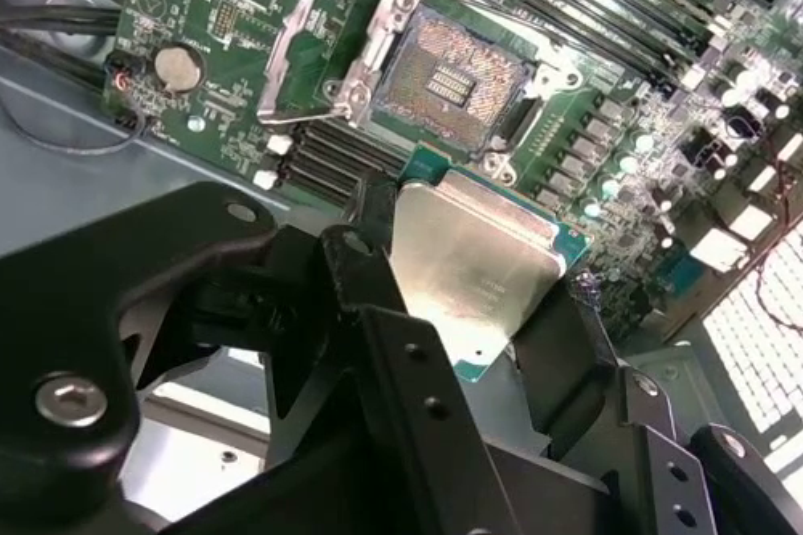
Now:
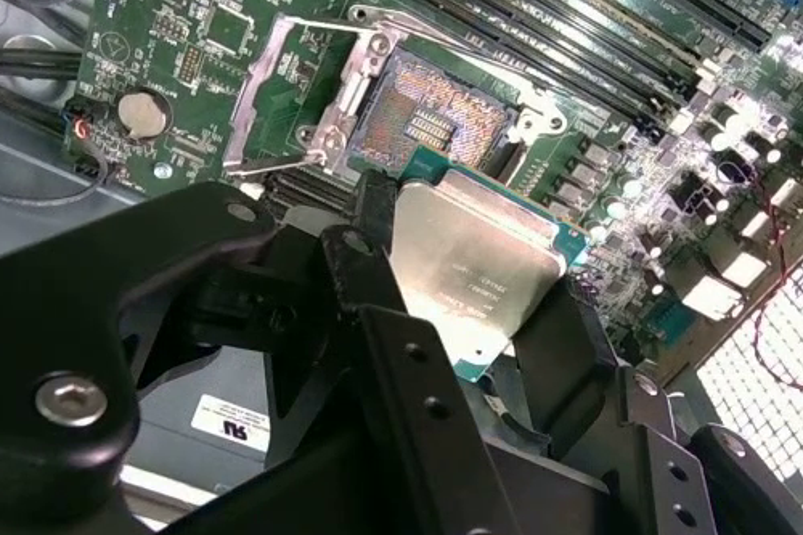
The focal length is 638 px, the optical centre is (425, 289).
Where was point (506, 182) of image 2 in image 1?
[522, 138]
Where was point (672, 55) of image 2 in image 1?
[685, 12]
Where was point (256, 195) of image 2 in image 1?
[283, 150]
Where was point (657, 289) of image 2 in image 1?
[667, 243]
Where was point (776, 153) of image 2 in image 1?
[785, 109]
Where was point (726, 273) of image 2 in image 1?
[733, 226]
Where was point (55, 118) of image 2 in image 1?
[94, 72]
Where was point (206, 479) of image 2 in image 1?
[245, 400]
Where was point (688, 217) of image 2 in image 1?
[698, 172]
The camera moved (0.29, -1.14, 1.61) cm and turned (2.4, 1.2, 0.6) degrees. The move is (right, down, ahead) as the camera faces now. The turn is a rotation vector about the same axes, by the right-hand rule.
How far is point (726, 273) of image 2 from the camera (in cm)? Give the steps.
In image 1: (733, 226)
Lens distortion: small
Without the rotation = (733, 226) rotated by (-2.4, -1.2, -0.6) degrees = (715, 250)
Parallax in y = 250 - 273 = -23 px
Pixels from centre = 250 - 289 = -39 px
Depth = (focal length · move down - pixels from centre · move ahead) / parallax = (638 · (-1.14) - (-39) · 1.61) / (-23) = (-727.32 - (-62.79)) / (-23) = -664.53 / (-23) = 28.9 cm
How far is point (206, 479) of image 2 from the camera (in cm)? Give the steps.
In image 1: (245, 400)
Lens distortion: small
Without the rotation = (245, 400) rotated by (-2.4, -1.2, -0.6) degrees = (230, 431)
Parallax in y = 431 - 479 = -48 px
Pixels from centre = 431 - 289 = 142 px
Depth = (focal length · move down - pixels from centre · move ahead) / parallax = (638 · (-1.14) - 142 · 1.61) / (-48) = (-727.32 - 228.62) / (-48) = -955.94 / (-48) = 19.9 cm
